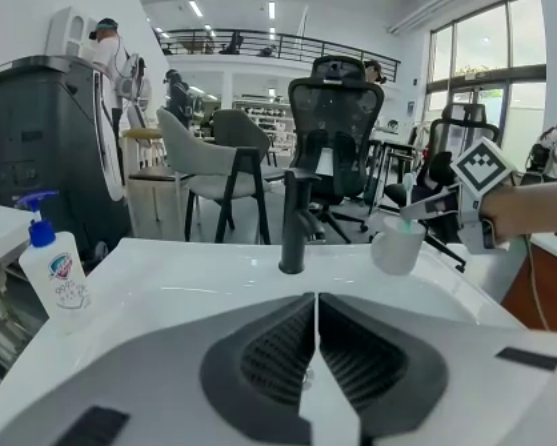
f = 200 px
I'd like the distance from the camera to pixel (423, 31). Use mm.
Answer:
3007 millimetres
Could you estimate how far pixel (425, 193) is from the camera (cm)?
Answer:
114.2 centimetres
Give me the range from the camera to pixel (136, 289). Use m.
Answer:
0.286 metres
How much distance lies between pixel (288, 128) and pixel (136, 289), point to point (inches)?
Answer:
217.4 inches
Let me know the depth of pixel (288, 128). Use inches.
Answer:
200.5 inches
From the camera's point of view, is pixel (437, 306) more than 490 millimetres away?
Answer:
no
